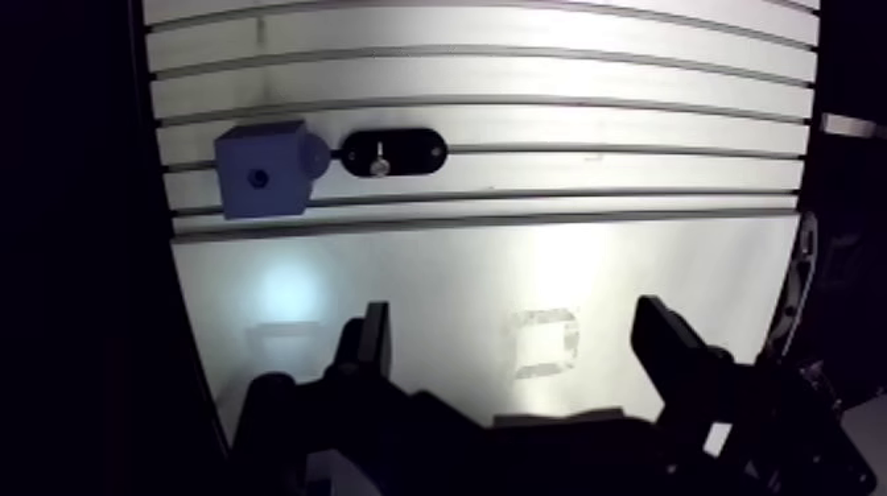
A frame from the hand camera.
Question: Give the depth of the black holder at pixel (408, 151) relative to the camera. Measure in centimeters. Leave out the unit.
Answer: 48.7

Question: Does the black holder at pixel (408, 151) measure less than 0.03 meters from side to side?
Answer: No.

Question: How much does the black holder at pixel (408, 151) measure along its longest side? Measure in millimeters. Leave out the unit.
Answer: 111

